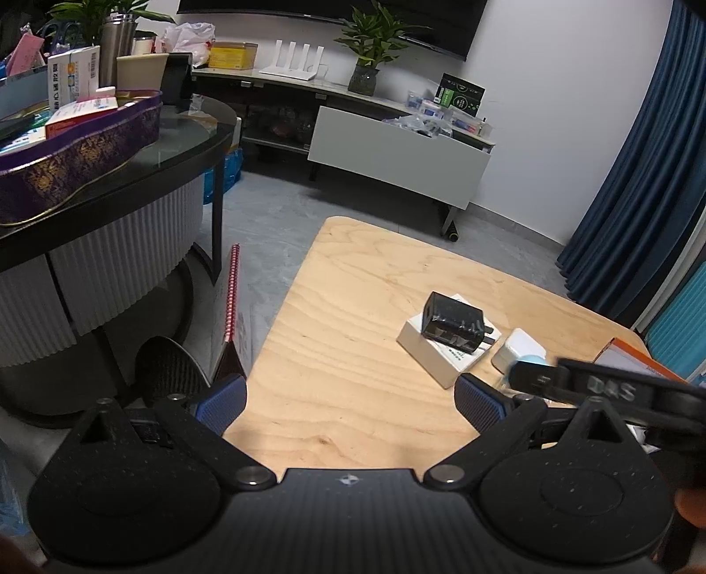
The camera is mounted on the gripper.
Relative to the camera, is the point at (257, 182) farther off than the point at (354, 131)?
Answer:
Yes.
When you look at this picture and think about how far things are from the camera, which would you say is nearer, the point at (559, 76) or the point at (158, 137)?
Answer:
The point at (158, 137) sits closer.
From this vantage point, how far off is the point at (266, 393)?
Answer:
Roughly 195mm.
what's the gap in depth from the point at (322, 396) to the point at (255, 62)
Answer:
Close to 912mm.
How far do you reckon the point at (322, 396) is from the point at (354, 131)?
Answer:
Roughly 943mm.
